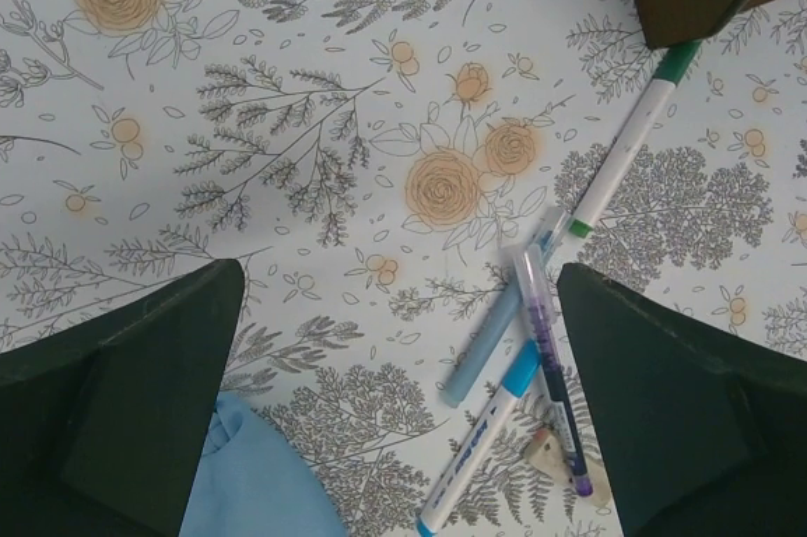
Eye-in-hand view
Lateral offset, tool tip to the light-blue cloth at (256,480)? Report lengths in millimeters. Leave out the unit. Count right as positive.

-69

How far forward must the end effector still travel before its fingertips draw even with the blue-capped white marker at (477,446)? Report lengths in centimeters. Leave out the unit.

0.7

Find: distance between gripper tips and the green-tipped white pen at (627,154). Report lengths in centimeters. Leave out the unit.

18.4

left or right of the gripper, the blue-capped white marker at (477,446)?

right

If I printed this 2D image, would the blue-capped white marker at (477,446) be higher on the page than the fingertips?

no

